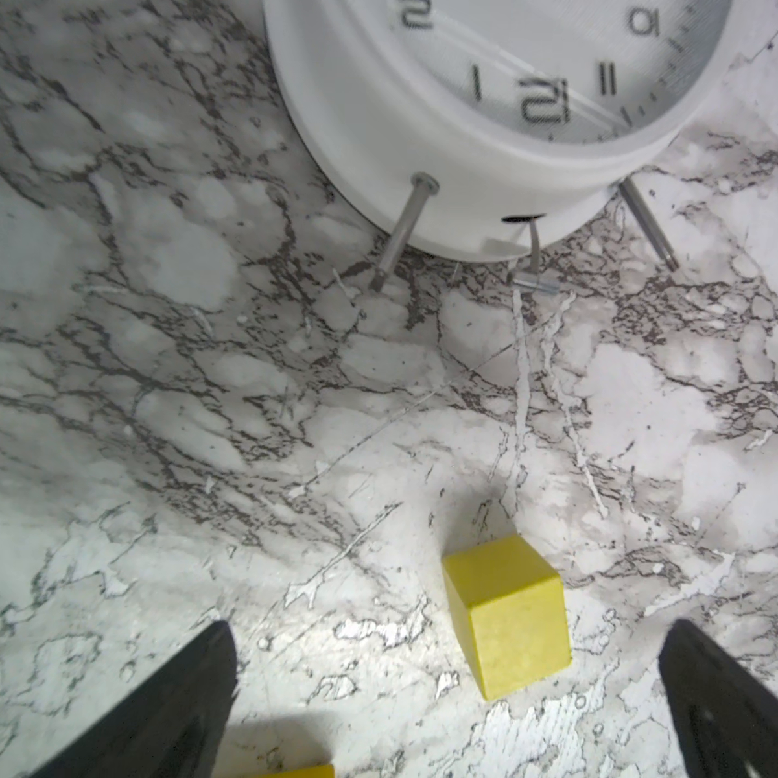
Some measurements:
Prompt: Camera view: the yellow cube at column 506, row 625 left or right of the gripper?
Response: Right

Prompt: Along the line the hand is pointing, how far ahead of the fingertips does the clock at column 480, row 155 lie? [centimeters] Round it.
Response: 4 centimeters

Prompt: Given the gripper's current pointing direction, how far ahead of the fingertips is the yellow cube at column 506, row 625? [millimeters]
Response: 24 millimeters

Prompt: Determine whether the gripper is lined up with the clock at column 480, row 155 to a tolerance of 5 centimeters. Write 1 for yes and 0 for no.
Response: 0

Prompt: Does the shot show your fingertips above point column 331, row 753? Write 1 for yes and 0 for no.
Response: 1

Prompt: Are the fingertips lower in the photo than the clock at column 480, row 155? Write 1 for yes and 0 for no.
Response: 1

